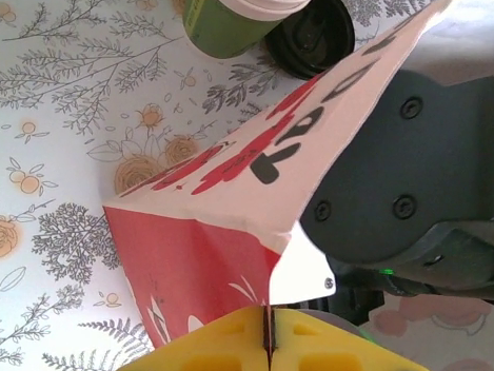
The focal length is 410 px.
(1) In the gripper frame, where vertically is the lid at (315, 38) compared with the gripper's line of pointing in centimetres?
Solution: 2.1 up
(2) If the gripper moves 80 centimetres in the direction it points, is it still short of the lid at (315, 38), or not? Yes or no?
Solution: No.
(3) How far should I advance the hand so its fingertips are level with the paper bag at (219, 259) in centimetres? Digits only.
Solution: 1.9
(4) How far do I shift left or right to line up with the lid at (315, 38) in centimetres?
Solution: 4.9 to the right
(5) Relative to the gripper, how far over to the left or right is the paper bag at (219, 259) in centimetres?
Solution: 1.3 to the left
